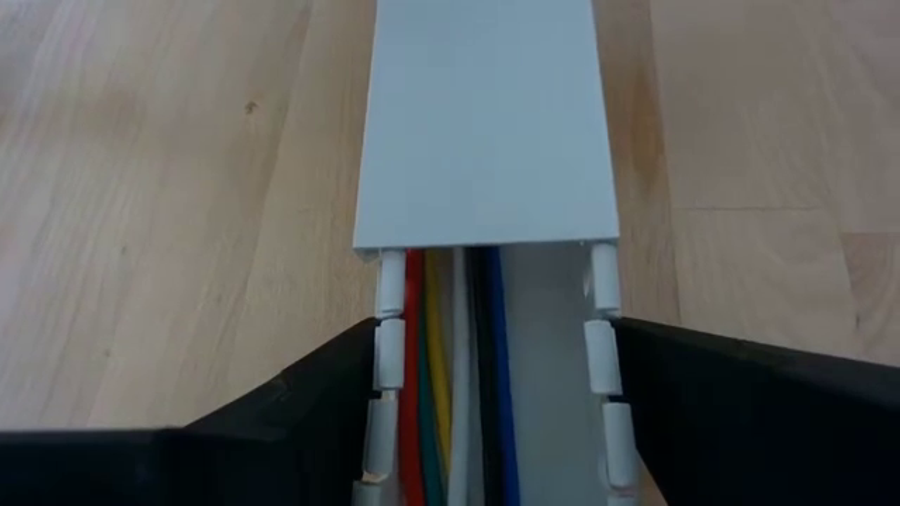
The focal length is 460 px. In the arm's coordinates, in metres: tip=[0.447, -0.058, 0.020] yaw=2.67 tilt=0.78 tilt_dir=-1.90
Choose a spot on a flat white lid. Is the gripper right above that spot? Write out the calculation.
Flat white lid: pixel (484, 127)
Going straight down, the gripper lands at: (495, 338)
Error right in the image ~ 0.001 m
Error up in the image ~ 0.038 m
Image right, in the arm's axes = (cos(yaw), sin(yaw)) = (cos(2.67), sin(2.67)) = (-0.891, 0.454)
Image up, in the arm's axes = (-sin(yaw), cos(yaw)) = (-0.454, -0.891)
Move = error right * image right + error up * image up = 0.001 * (-0.891, 0.454) + 0.038 * (-0.454, -0.891) = (-0.018, -0.033) m
Target = tip + move = (0.447, -0.058) + (-0.018, -0.033) = (0.429, -0.091) m
Distance to move = sqrt((-0.018)**2 + (-0.033)**2) = 0.038 m
Lined up (within 0.02 m)? 0.038 >= 0.02, so no
